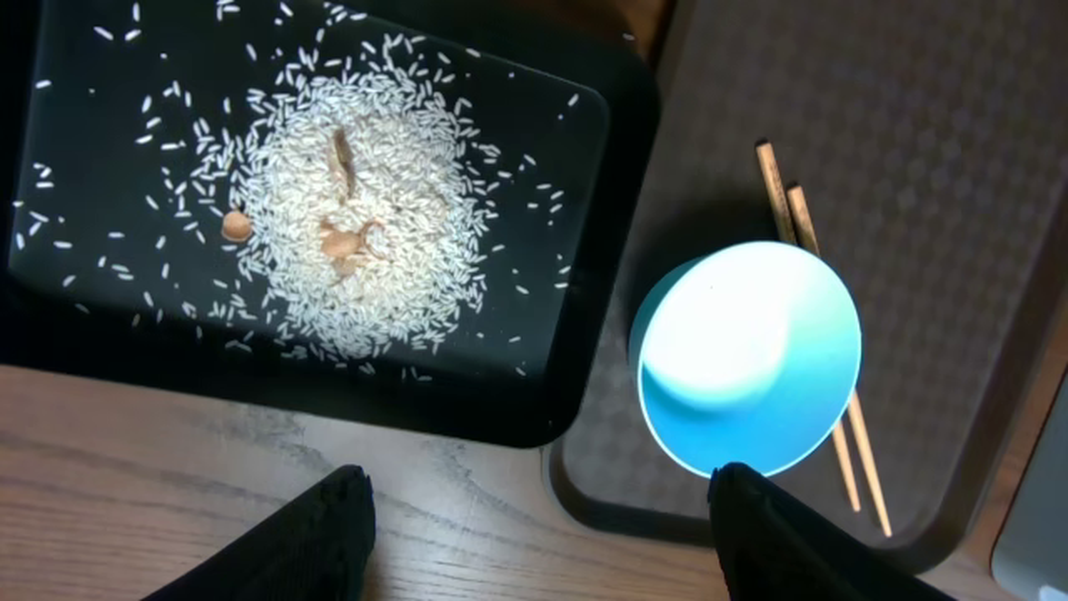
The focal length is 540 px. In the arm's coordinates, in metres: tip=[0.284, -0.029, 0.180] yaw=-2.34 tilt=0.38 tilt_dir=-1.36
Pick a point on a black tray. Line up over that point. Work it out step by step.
Black tray: pixel (479, 403)
Going straight down, the gripper lands at: (455, 314)
Offset right in the picture ≈ 0.013 m
Offset up in the picture ≈ -0.048 m
Picture right, in the arm's axes = (cos(yaw), sin(yaw)) = (cos(-2.34), sin(-2.34)) = (-0.696, -0.718)
Picture up, in the arm's axes = (-sin(yaw), cos(yaw)) = (0.718, -0.696)
Move = offset right * picture right + offset up * picture up = 0.013 * (-0.696, -0.718) + (-0.048) * (0.718, -0.696) = (-0.044, 0.024) m
New position = tip + move = (0.284, -0.029) + (-0.044, 0.024) = (0.240, -0.005) m
Length of the move = sqrt((-0.044)^2 + 0.024^2) = 0.050 m
Lined up to begin with (within 0.02 m)? 0.050 >= 0.02, so no
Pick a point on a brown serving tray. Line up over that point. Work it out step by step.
Brown serving tray: pixel (903, 94)
Going straight down, the gripper lands at: (455, 314)
Offset right in the picture ≈ 0.254 m
Offset up in the picture ≈ 0.124 m
Picture right, in the arm's axes = (cos(yaw), sin(yaw)) = (cos(-2.34), sin(-2.34)) = (-0.696, -0.718)
Picture up, in the arm's axes = (-sin(yaw), cos(yaw)) = (0.718, -0.696)
Move = offset right * picture right + offset up * picture up = 0.254 * (-0.696, -0.718) + 0.124 * (0.718, -0.696) = (-0.088, -0.269) m
New position = tip + move = (0.284, -0.029) + (-0.088, -0.269) = (0.196, -0.298) m
Length of the move = sqrt((-0.088)^2 + (-0.269)^2) = 0.283 m
Lined up to begin with (within 0.02 m)? 0.283 >= 0.02, so no
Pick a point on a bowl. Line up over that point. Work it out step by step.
Bowl: pixel (746, 323)
Going straight down, the gripper lands at: (455, 314)
Offset right in the picture ≈ 0.162 m
Offset up in the picture ≈ -0.008 m
Picture right, in the arm's axes = (cos(yaw), sin(yaw)) = (cos(-2.34), sin(-2.34)) = (-0.696, -0.718)
Picture up, in the arm's axes = (-sin(yaw), cos(yaw)) = (0.718, -0.696)
Move = offset right * picture right + offset up * picture up = 0.162 * (-0.696, -0.718) + (-0.008) * (0.718, -0.696) = (-0.118, -0.111) m
New position = tip + move = (0.284, -0.029) + (-0.118, -0.111) = (0.166, -0.140) m
Length of the move = sqrt((-0.118)^2 + (-0.111)^2) = 0.162 m
Lined up to begin with (within 0.02 m)? 0.162 >= 0.02, so no
